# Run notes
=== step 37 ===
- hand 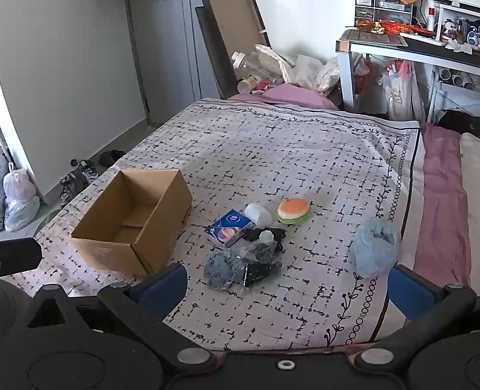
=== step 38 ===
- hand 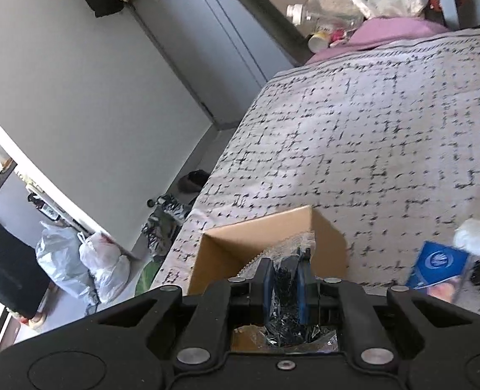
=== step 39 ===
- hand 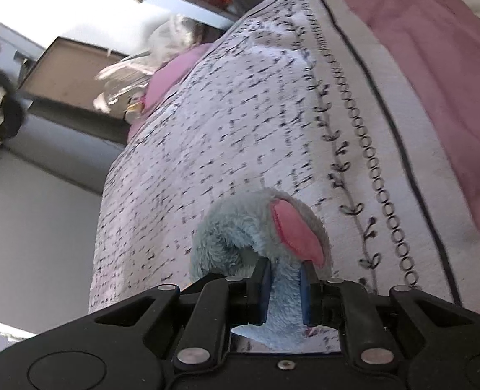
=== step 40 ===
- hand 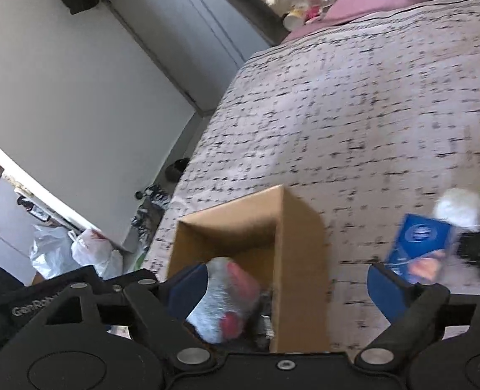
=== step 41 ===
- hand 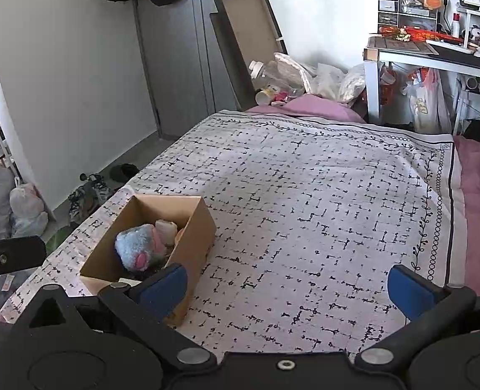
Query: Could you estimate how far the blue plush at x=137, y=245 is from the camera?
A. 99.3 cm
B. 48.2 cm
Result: B.
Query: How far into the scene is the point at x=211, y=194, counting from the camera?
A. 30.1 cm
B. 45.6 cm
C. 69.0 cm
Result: C.
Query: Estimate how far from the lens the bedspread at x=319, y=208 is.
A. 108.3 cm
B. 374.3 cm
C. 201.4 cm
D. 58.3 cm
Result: D.
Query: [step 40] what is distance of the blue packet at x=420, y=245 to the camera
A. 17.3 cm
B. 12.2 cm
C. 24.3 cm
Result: C.
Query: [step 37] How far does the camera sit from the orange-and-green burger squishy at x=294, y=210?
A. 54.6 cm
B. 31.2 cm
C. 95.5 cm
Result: A.
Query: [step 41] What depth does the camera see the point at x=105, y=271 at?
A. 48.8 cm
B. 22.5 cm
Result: A.
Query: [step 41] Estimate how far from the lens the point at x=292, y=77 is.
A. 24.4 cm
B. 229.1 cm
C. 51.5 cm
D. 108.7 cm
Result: D.
